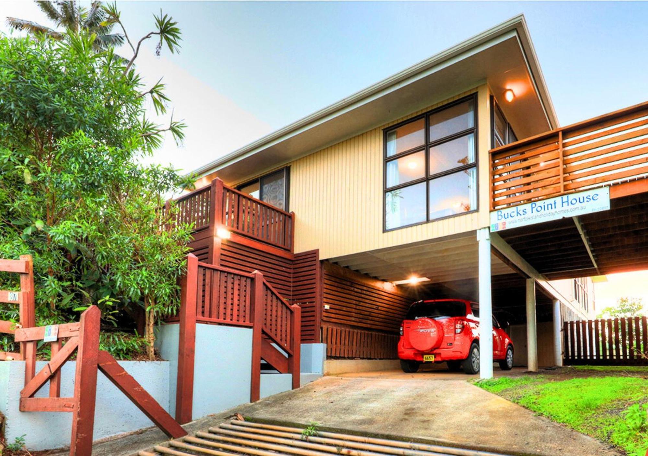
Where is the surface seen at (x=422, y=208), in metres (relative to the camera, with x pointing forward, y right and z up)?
(9.38, 1.97, 0.39)

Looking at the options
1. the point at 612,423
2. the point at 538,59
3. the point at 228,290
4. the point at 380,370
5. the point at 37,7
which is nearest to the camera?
the point at 612,423

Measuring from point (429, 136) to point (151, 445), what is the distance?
738 cm

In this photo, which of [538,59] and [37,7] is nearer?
[538,59]

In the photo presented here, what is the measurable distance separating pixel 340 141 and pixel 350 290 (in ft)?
12.1

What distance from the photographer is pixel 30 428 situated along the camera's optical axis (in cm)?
512

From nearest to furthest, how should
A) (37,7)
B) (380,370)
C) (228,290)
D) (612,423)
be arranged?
1. (612,423)
2. (228,290)
3. (380,370)
4. (37,7)

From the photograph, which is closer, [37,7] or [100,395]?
[100,395]

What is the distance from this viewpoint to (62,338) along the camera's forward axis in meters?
5.84

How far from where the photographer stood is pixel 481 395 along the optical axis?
674 cm

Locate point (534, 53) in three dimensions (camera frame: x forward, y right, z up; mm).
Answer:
(8344, 3725, 3080)

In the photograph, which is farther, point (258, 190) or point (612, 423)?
point (258, 190)

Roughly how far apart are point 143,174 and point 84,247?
146cm

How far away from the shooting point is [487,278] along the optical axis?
27.2 feet

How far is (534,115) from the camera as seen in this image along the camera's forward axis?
10.4m

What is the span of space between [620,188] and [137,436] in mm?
7696

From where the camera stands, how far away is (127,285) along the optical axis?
6.57 m

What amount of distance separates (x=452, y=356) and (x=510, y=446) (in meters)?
5.01

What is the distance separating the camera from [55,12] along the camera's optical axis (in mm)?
19234

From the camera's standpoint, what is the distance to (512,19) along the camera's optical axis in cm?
759

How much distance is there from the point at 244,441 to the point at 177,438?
96 centimetres

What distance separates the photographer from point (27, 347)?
5.26m

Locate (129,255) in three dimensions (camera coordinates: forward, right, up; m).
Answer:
(6.59, -2.72, -0.38)
